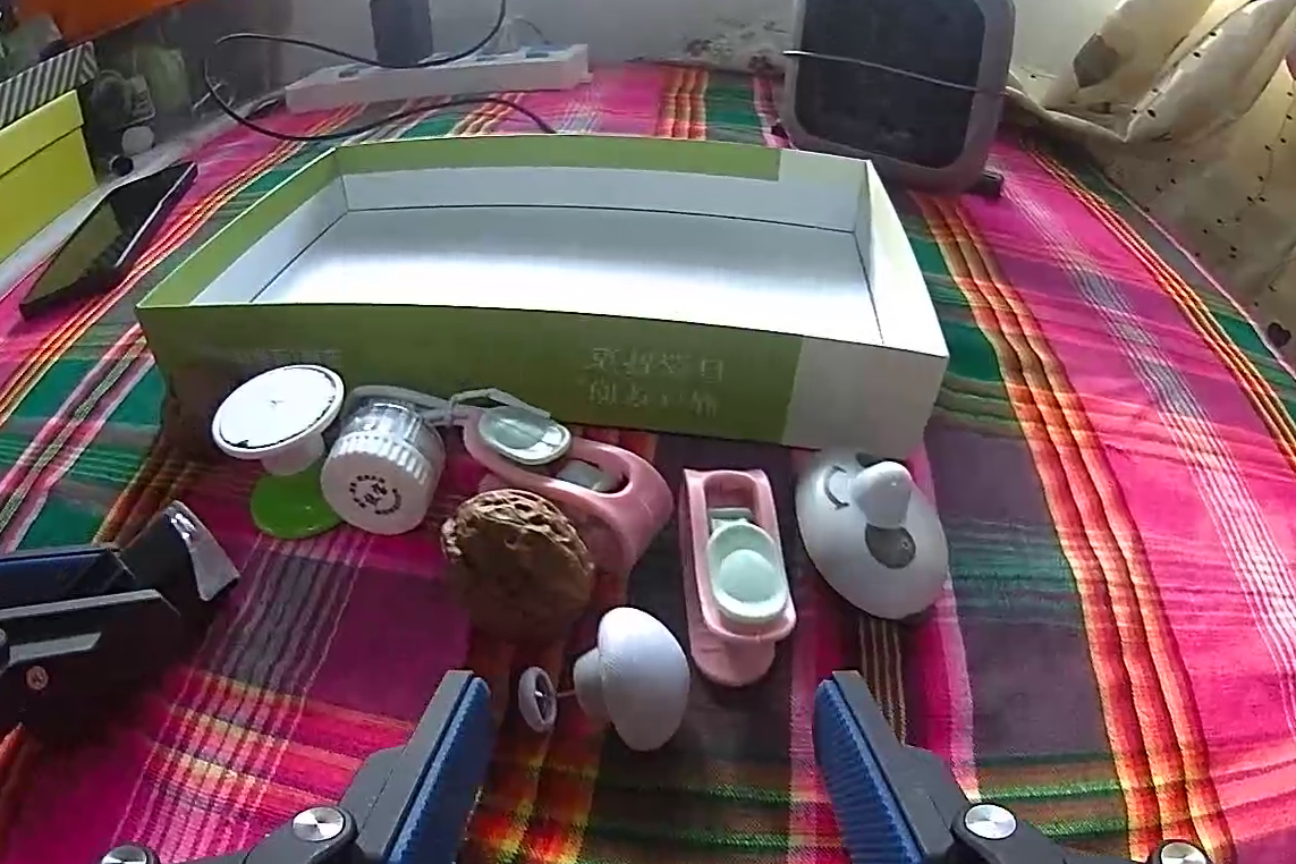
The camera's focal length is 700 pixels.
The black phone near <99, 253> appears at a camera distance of 277 mm.
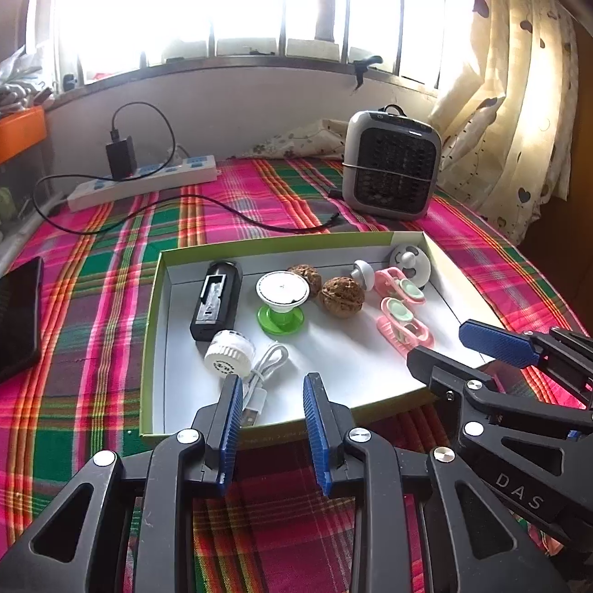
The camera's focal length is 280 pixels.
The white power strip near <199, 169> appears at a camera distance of 380 mm.
